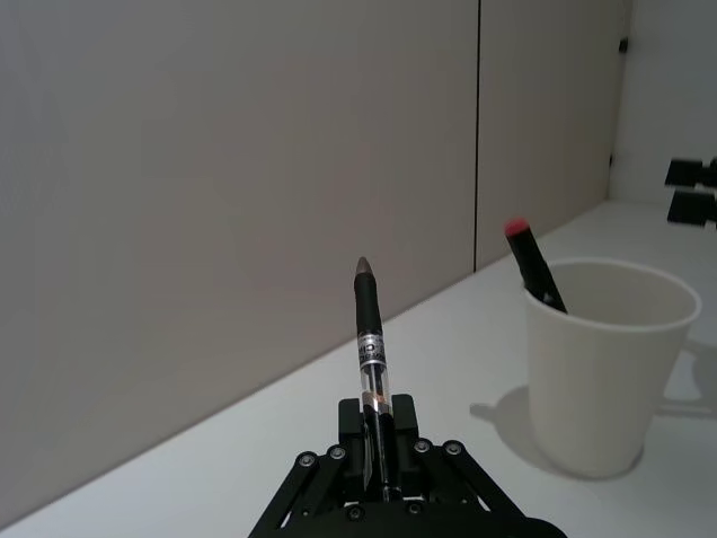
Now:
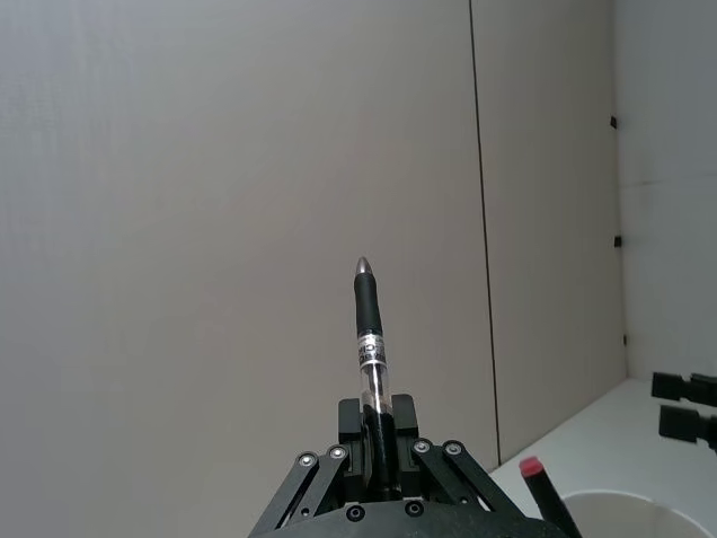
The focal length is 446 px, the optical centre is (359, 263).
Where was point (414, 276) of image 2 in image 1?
[395, 55]
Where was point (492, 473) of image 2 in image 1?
[467, 278]
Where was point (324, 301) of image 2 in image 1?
[289, 72]
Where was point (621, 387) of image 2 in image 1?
[600, 207]
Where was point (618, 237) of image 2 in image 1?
[624, 40]
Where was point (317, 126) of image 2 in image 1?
out of view
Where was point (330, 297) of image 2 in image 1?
[297, 67]
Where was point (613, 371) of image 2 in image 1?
[595, 191]
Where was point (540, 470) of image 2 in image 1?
[525, 229]
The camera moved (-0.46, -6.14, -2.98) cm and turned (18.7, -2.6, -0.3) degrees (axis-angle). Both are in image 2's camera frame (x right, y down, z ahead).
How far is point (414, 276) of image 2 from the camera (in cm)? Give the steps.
Match in image 1: (395, 55)
Lens distortion: small
With the camera's turn undone = (395, 55) rotated by (-18.7, 2.6, 0.3) degrees = (412, 213)
Shift in y = 213 - 276 = -63 px
Pixels from centre = 213 - 263 = -50 px
Depth = (focal length * move down - pixels from centre * move ahead) / shift = (446 * (-6.14) - (-50) * (-2.98)) / (-63) = (-2738.44 - 149) / (-63) = -2887.44 / (-63) = 45.8 cm
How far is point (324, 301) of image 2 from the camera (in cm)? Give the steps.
Match in image 1: (289, 72)
Lens distortion: small
With the camera's turn undone = (289, 72) rotated by (-18.7, 2.6, 0.3) degrees = (315, 228)
Shift in y = 228 - 301 = -73 px
Pixels from centre = 228 - 263 = -35 px
Depth = (focal length * move down - pixels from centre * move ahead) / shift = (446 * (-6.14) - (-35) * (-2.98)) / (-73) = (-2738.44 - 104.3) / (-73) = -2842.74 / (-73) = 38.9 cm
